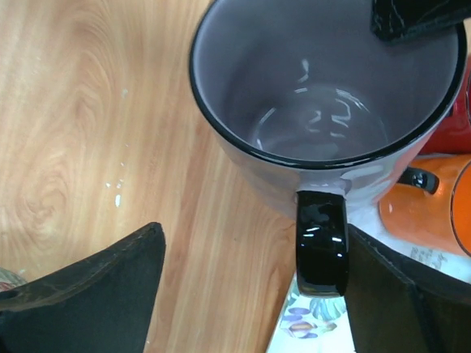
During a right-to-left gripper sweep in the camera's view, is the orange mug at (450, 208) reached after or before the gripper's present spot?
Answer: Before.
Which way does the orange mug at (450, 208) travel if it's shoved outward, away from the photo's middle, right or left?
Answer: Right.
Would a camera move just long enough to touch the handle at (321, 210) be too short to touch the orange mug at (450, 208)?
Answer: Yes.
